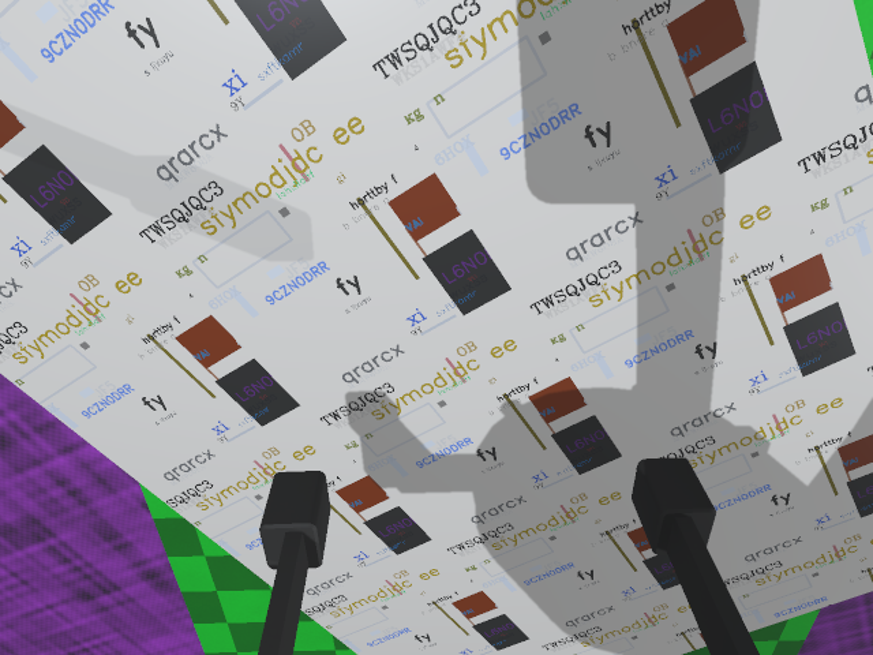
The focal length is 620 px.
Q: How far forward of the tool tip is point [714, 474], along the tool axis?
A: 0.043 m
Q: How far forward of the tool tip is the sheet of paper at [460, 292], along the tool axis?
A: 0.042 m
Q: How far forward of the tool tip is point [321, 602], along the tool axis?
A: 0.047 m
